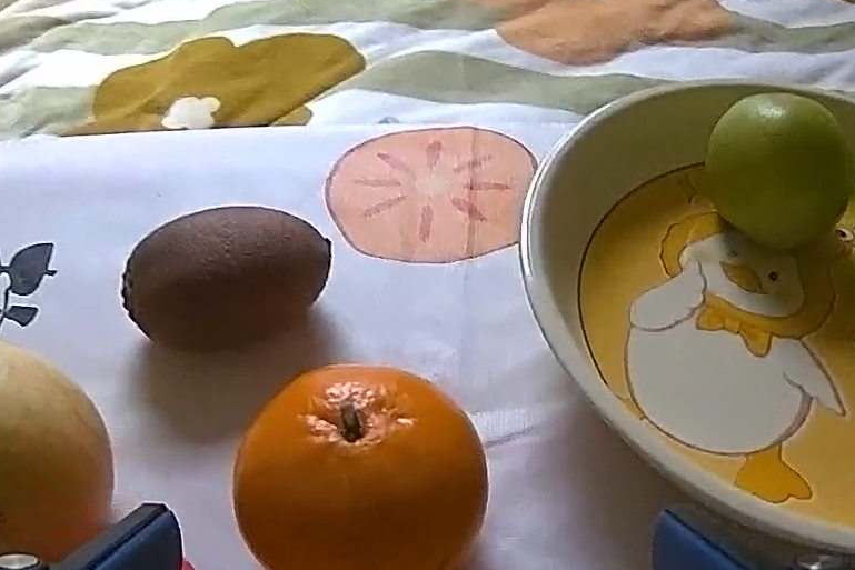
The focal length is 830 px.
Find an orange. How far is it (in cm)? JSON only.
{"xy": [358, 477], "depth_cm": 18.0}
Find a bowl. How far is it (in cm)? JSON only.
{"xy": [834, 416], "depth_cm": 22.7}
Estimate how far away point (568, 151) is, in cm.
27.0
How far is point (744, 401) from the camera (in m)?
0.23
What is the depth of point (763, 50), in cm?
72.8
